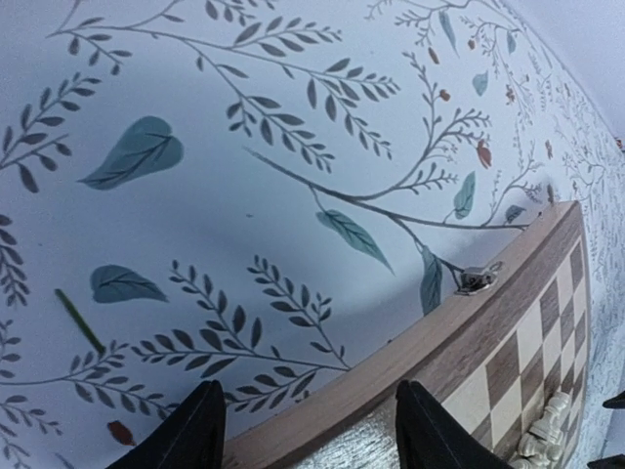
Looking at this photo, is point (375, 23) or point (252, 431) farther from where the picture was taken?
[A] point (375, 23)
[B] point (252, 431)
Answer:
[A]
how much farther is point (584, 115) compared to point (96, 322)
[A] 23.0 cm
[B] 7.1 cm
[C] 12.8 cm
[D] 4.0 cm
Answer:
[A]
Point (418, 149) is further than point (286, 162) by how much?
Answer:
3.1 cm.
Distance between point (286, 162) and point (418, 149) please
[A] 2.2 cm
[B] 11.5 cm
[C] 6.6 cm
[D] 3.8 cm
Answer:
[C]
